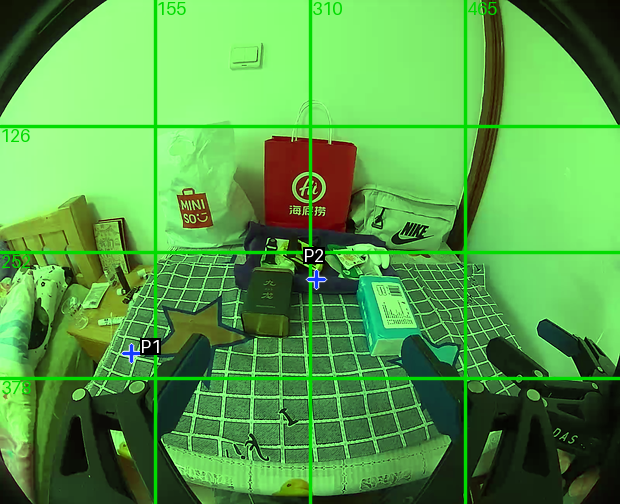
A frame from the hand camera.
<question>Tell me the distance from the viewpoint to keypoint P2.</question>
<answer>0.49m.</answer>
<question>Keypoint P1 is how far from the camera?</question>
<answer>0.32m.</answer>
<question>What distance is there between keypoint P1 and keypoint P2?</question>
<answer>0.39m.</answer>
